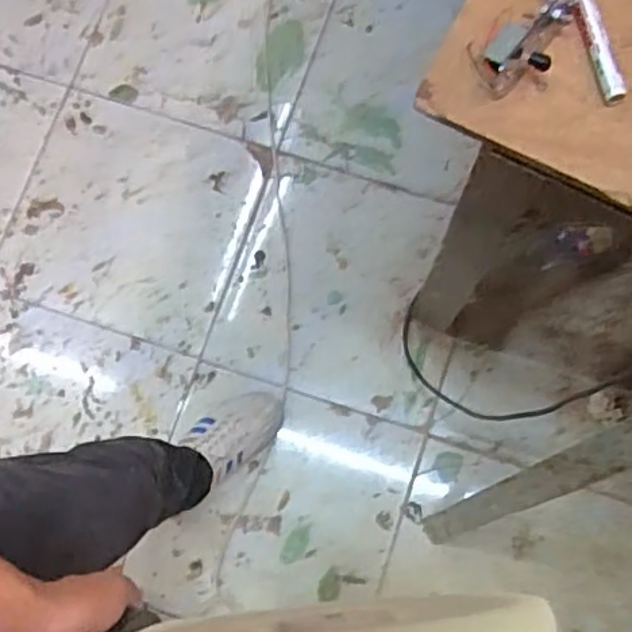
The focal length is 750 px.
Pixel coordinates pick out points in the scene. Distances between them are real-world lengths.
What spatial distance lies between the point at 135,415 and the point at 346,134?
605mm

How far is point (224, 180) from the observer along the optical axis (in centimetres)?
132.7

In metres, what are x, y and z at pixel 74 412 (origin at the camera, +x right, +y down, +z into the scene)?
(-0.401, 0.164, 1.259)

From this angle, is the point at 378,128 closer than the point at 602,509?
No

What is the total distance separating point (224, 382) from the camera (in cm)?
125.0

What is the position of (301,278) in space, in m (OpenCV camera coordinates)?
(-0.023, -0.060, 1.294)

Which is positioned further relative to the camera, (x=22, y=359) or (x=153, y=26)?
(x=153, y=26)

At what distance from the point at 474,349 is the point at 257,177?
18.80 inches

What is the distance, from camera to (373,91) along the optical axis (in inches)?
53.26

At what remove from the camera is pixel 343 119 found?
134.4cm

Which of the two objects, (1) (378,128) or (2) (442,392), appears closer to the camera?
(2) (442,392)

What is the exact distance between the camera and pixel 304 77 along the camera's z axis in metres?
1.352

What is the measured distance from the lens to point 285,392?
1.239 meters

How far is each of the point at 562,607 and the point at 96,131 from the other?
1.109m

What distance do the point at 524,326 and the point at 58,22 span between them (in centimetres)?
99.1

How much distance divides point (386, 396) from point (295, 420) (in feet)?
0.512

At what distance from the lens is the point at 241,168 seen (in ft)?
4.370

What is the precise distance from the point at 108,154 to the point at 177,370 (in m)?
0.408

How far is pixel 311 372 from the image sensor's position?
1.245 metres

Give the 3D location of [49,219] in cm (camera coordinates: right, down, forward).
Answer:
(-45.6, -16.2, 131.8)

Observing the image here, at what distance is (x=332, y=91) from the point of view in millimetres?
1343
